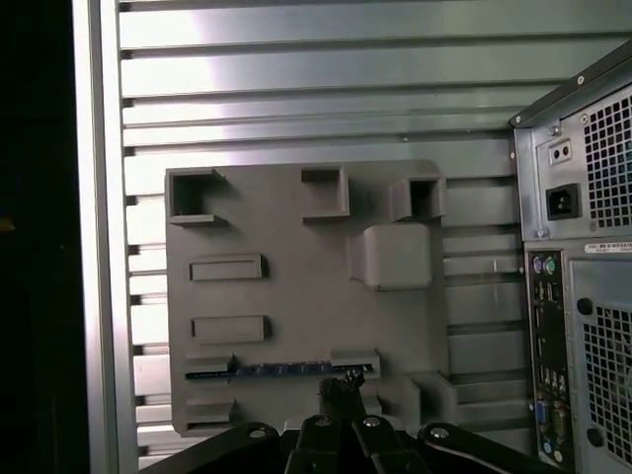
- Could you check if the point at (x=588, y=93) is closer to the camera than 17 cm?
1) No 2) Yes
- 1) No
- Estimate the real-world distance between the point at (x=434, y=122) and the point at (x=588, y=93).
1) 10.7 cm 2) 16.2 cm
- 1) 10.7 cm
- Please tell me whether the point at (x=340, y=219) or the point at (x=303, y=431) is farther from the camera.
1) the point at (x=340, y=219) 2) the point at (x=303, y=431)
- 1) the point at (x=340, y=219)
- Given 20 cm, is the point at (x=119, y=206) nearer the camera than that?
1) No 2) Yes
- 1) No
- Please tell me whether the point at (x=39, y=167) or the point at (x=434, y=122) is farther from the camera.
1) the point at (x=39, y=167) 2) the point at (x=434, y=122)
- 1) the point at (x=39, y=167)
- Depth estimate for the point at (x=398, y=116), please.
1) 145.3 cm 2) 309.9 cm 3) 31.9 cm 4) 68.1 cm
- 3) 31.9 cm
